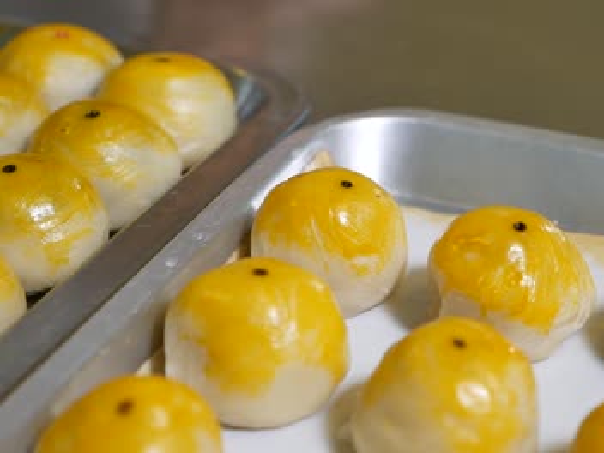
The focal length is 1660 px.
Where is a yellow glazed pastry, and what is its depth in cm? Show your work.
Pixel: (258, 342)
Opposite edges: (167, 316), (347, 368)
Size in pixels = sqrt((347 - 167)^2 + (368 - 316)^2) = 187 px
True size: about 5.1 cm
Distance = focal length * true size / size in pixels = 1660 * 5.1 / 187 = 45.3 cm
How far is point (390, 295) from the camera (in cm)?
51.6
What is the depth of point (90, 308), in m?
0.47
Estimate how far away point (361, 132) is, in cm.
57.3
